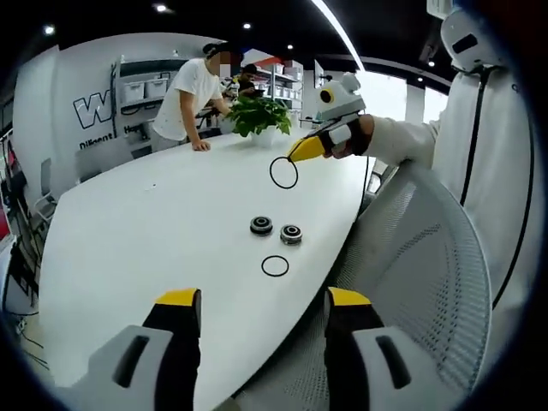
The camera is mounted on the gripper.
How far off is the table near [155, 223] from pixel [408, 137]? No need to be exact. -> 57 centimeters
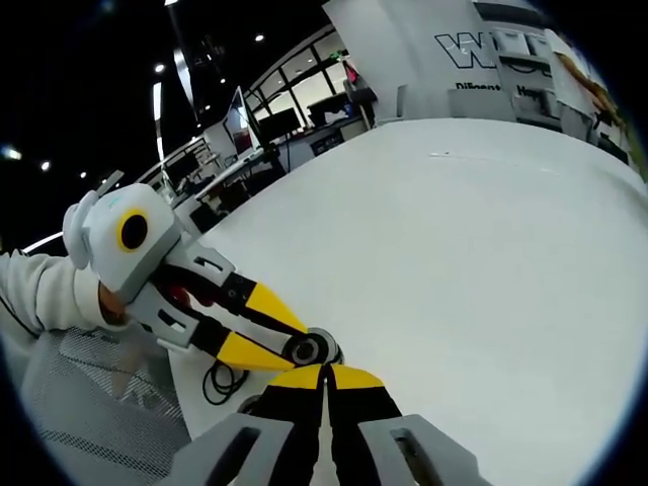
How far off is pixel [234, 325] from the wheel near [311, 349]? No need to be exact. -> 12 centimeters
